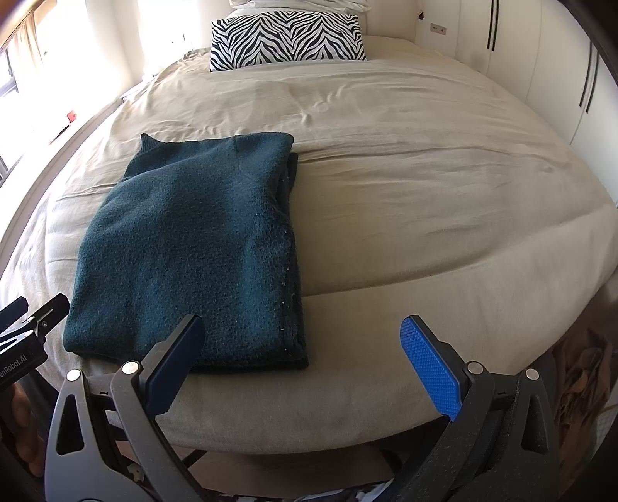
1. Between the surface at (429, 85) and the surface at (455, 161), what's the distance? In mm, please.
375
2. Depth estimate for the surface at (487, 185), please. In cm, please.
27.9
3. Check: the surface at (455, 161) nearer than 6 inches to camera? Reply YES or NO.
NO
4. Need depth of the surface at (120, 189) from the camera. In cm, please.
22.2
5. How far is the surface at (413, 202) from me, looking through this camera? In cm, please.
25.6
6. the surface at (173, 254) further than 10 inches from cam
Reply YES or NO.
NO
